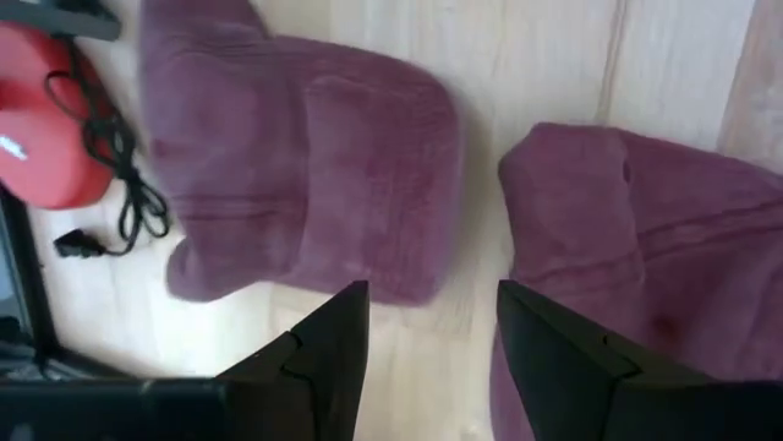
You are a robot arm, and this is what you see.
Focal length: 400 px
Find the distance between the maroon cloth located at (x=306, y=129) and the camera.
Estimated at 0.218m.
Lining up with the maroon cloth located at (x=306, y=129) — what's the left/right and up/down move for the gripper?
0.059m left and 0.030m up, then it's aligned.
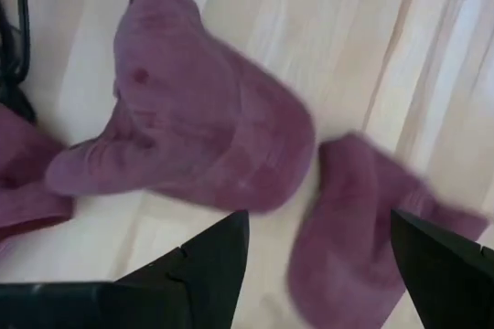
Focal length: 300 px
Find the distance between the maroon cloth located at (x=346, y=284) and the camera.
Estimated at 0.280m.
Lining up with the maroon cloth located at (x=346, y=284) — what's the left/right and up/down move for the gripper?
0.042m right and 0.145m down, then it's aligned.
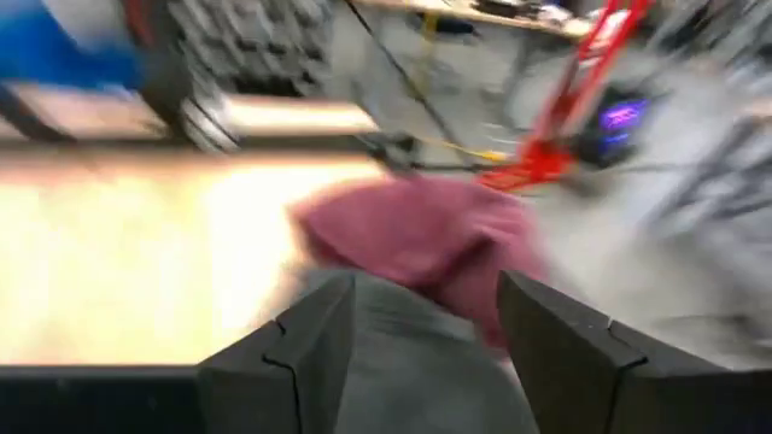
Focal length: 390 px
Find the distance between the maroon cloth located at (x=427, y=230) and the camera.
Estimated at 0.276m.
